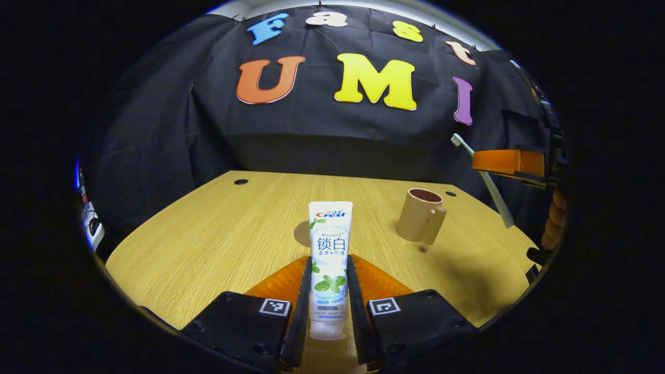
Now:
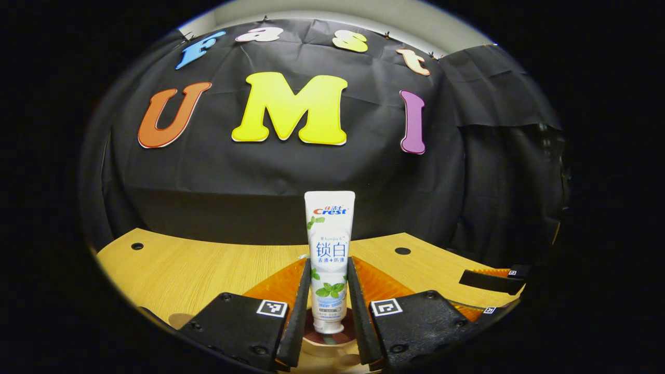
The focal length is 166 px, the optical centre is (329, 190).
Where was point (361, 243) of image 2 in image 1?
[420, 185]
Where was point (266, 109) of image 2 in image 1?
[358, 80]
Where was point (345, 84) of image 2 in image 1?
[413, 68]
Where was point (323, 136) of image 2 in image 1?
[401, 103]
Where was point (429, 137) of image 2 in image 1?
[476, 113]
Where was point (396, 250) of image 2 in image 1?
[446, 192]
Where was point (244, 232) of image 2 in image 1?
[340, 166]
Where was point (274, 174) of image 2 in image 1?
[367, 126]
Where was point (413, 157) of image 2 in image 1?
[463, 126]
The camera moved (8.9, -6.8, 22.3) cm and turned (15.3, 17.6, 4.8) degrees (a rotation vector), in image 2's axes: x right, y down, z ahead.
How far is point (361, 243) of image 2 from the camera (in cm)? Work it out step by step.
Same point in image 1: (420, 185)
Lens distortion: too large to triangulate
Depth ≈ 51.7 cm
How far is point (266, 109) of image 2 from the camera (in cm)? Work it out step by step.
Same point in image 1: (358, 80)
Lens distortion: too large to triangulate
Depth ≈ 41.1 cm
